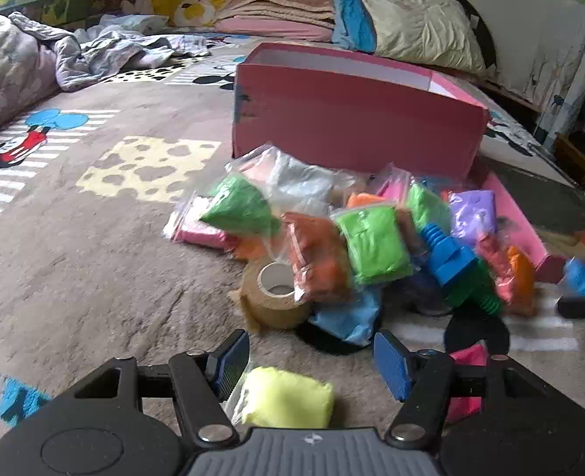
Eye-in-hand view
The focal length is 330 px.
Which one is more in the foreground, the point at column 199, row 12 or the point at column 170, row 376?
1) the point at column 170, row 376 2) the point at column 199, row 12
Answer: 1
What's farther from the viewpoint: the point at column 339, row 354 or the point at column 290, row 176?
1) the point at column 290, row 176 2) the point at column 339, row 354
Answer: 1
Straight-line distance, the point at column 339, row 354 to the point at column 298, row 50?
1) 24.4 centimetres 2) 78.0 centimetres 3) 43.6 centimetres 4) 13.6 centimetres
Answer: 3
What is the range offset of the point at column 307, row 2 behind the point at column 298, row 50?
1) 248.0 centimetres 2) 139.0 centimetres 3) 77.9 centimetres 4) 442.3 centimetres
Answer: 3
How far off is the point at column 390, row 283 from whoever took this picture?
1) 21.2 centimetres 2) 40.0 centimetres
Answer: 1
How far are the point at column 290, row 176 and the point at column 170, row 376 from each other?
1) 11.7 centimetres 2) 19.0 centimetres 3) 7.2 centimetres 4) 4.5 centimetres
Answer: 2
